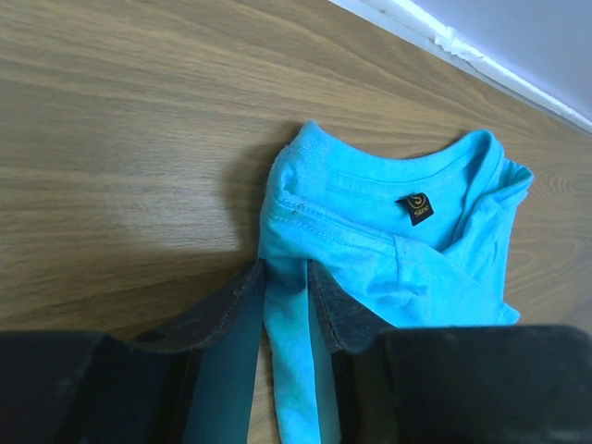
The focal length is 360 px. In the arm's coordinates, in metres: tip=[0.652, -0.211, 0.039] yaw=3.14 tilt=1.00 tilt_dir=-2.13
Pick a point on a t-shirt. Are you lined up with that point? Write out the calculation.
T-shirt: pixel (342, 203)
Spot straight below the gripper: (284, 266)
Error right in the image ≈ 0.039 m
Error up in the image ≈ 0.025 m
Image right, in the arm's axes = (cos(yaw), sin(yaw)) = (cos(3.14), sin(3.14)) = (-1.000, 0.002)
Image up, in the arm's axes = (-sin(yaw), cos(yaw)) = (-0.002, -1.000)
Move = error right · image right + error up · image up = 0.039 · (-1.000, 0.002) + 0.025 · (-0.002, -1.000) = (-0.039, -0.025) m
Target = tip + move = (0.652, -0.211) + (-0.039, -0.025) = (0.613, -0.236) m
Distance to move = √((-0.039)² + (-0.025)²) = 0.046 m
Lined up (within 0.02 m)? 0.046 ≥ 0.02, so no
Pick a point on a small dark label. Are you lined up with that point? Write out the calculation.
Small dark label: pixel (418, 205)
Spot straight below the gripper: (284, 266)
Error right in the image ≈ 0.092 m
Error up in the image ≈ 0.022 m
Image right, in the arm's axes = (cos(yaw), sin(yaw)) = (cos(3.14), sin(3.14)) = (-1.000, 0.002)
Image up, in the arm's axes = (-sin(yaw), cos(yaw)) = (-0.002, -1.000)
Move = error right · image right + error up · image up = 0.092 · (-1.000, 0.002) + 0.022 · (-0.002, -1.000) = (-0.092, -0.022) m
Target = tip + move = (0.652, -0.211) + (-0.092, -0.022) = (0.560, -0.233) m
Distance to move = √((-0.092)² + (-0.022)²) = 0.095 m
Lined up (within 0.02 m)? 0.095 ≥ 0.02, so no
